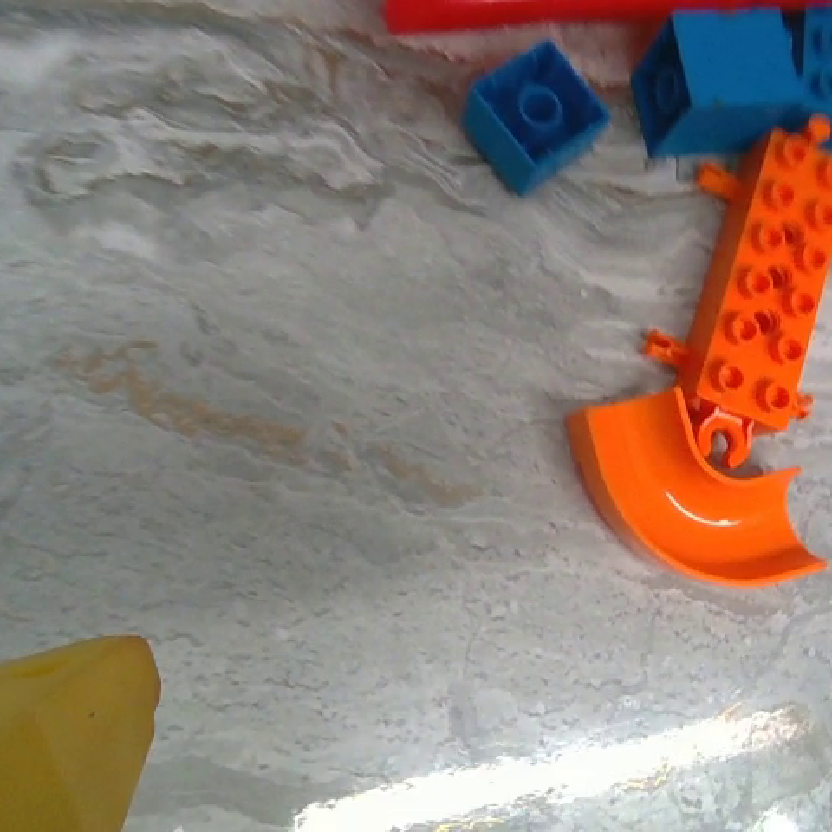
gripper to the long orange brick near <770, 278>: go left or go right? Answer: right
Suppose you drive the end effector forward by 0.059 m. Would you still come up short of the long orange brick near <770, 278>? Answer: yes
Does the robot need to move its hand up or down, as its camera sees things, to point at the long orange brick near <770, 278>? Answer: up
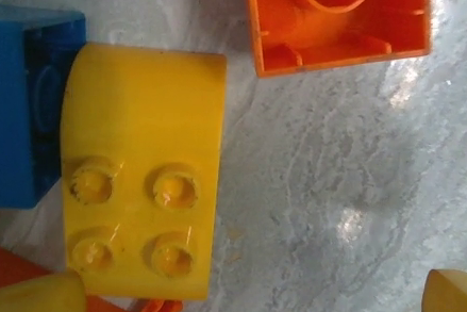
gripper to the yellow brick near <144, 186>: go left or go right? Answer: left
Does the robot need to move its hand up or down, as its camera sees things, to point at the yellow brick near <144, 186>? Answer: up
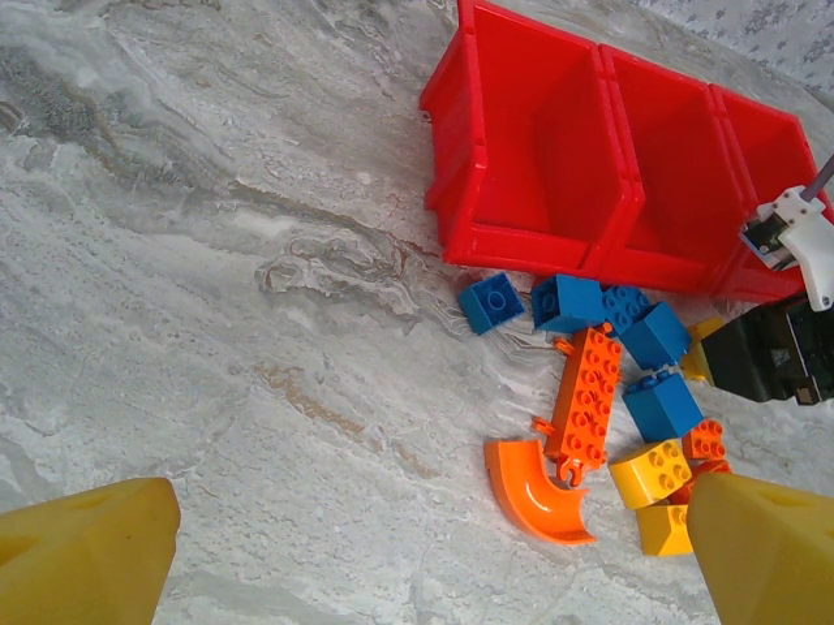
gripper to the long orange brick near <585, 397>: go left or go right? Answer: right
